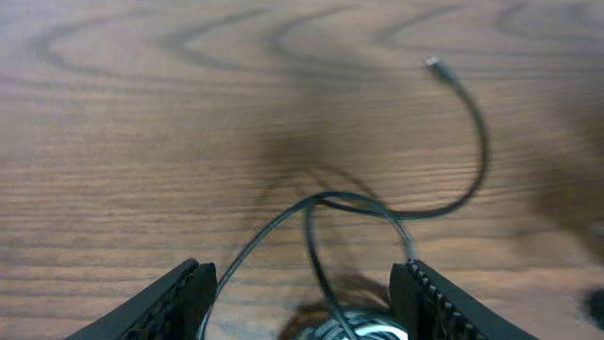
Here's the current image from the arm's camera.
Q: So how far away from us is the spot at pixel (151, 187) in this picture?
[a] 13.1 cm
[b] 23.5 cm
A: [b]
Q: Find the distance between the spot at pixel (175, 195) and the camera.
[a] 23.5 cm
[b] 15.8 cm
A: [a]
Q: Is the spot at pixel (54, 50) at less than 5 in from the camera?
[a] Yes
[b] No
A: [b]
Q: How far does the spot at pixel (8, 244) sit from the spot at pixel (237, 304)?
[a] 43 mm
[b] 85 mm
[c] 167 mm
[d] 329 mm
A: [c]
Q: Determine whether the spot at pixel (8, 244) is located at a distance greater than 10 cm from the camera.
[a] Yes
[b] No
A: [a]
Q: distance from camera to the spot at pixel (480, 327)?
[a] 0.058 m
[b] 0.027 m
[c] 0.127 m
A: [a]
